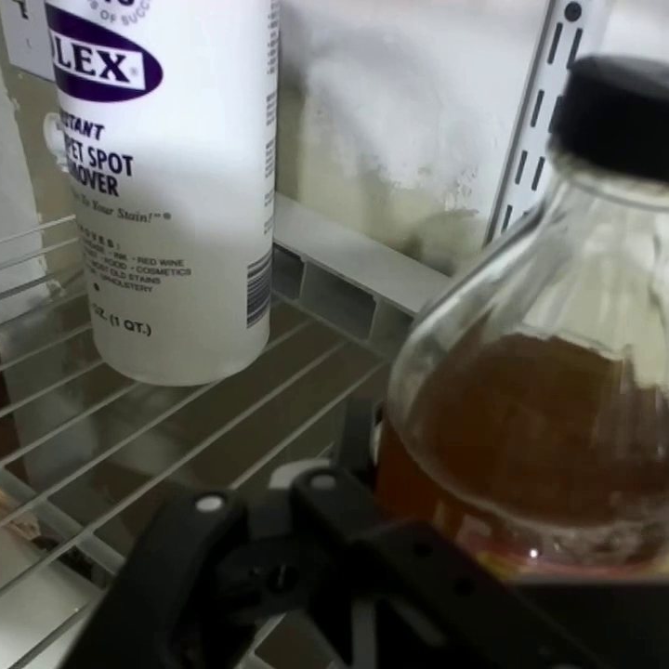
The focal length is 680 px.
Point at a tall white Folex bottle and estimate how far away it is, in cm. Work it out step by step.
Position in the image: (181, 205)
Endpoints: (72, 193), (273, 193)
Apparent size = 273 − 72 = 201 px
Physical size ≈ 7.5 cm
Depth = focal length × physical size ÷ apparent size = 680 × 7.5 ÷ 201 = 25.4 cm
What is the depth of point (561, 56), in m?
0.326
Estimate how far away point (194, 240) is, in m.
0.264
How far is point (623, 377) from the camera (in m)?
0.122
